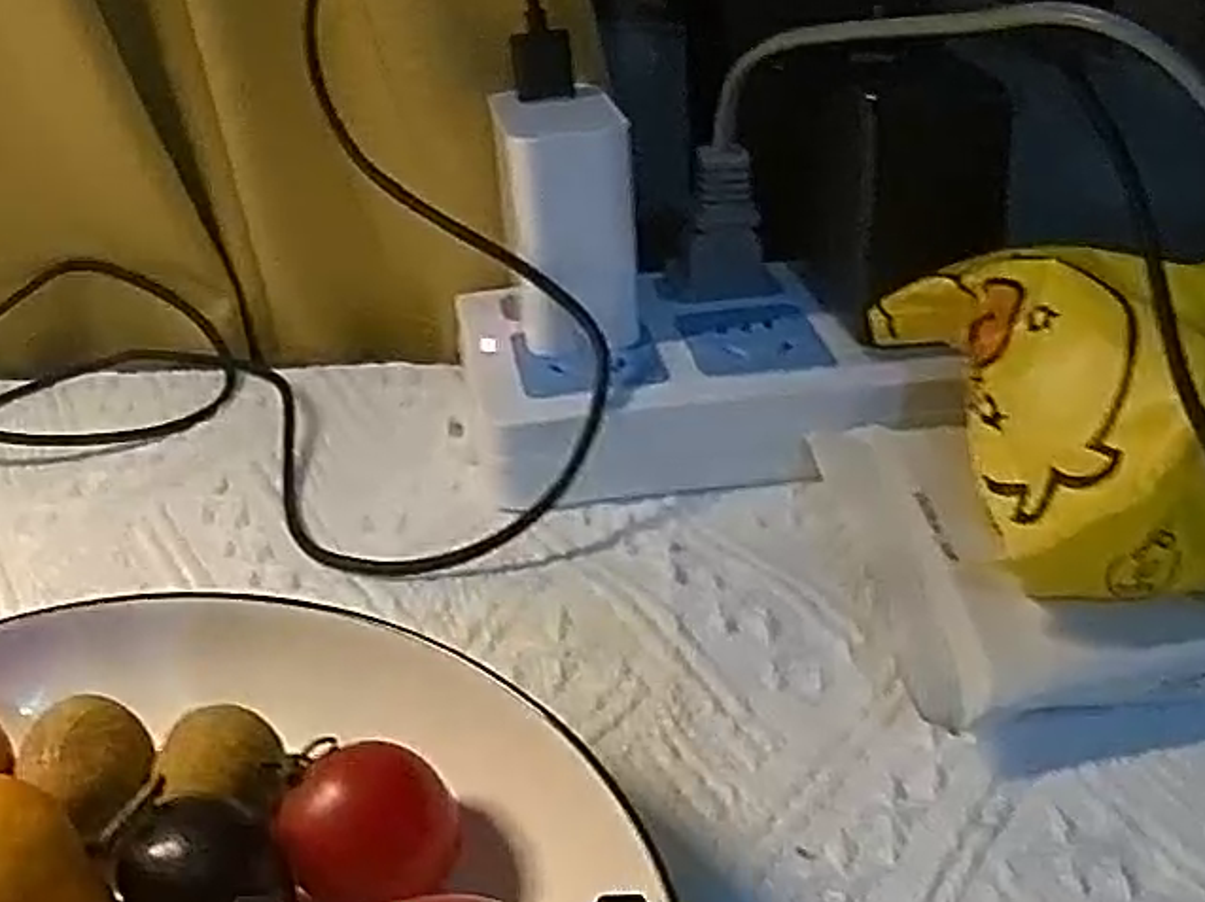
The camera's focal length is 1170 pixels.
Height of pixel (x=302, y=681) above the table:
0.02 m
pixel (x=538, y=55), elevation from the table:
0.09 m
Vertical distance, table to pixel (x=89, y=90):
0.09 m
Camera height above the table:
0.16 m
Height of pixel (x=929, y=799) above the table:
0.00 m
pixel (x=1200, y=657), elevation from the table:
0.02 m
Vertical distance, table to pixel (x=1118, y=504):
0.04 m
